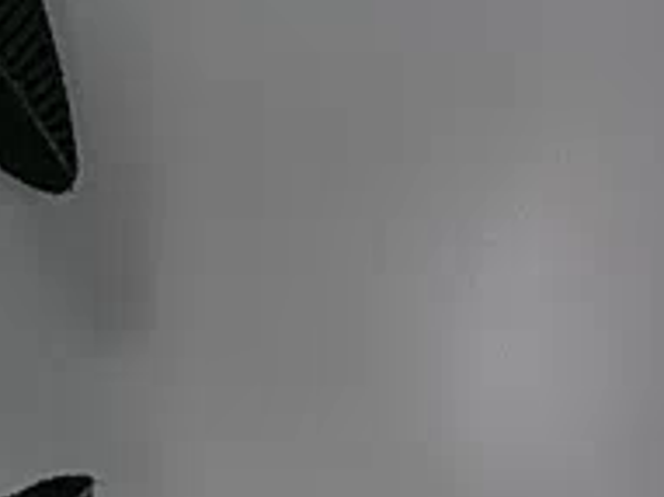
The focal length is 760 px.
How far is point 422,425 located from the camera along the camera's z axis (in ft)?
0.838

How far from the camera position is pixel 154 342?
0.205 metres

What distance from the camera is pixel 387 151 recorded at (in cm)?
20.3

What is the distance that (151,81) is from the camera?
0.175 meters

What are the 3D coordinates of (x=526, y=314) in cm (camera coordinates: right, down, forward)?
(6.6, 2.2, 24.8)

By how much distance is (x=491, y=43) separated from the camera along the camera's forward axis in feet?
0.653

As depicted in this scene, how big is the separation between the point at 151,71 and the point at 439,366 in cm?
13.1

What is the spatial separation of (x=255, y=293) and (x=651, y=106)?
13.2 centimetres

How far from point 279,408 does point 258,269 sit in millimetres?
50

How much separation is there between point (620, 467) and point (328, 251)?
184mm

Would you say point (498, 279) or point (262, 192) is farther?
point (498, 279)

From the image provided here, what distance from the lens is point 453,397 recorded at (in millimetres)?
255

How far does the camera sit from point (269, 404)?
228mm

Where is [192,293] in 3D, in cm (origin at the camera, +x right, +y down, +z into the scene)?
(-3.6, 1.2, 20.2)

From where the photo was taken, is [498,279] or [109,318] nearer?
[109,318]

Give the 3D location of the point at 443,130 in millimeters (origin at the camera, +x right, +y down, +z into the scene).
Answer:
(31, -32, 206)

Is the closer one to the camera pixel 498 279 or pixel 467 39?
pixel 467 39

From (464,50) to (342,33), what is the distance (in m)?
0.034

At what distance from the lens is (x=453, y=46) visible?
0.196 metres

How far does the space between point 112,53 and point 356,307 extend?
3.81 inches

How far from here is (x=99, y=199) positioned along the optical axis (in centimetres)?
18.3
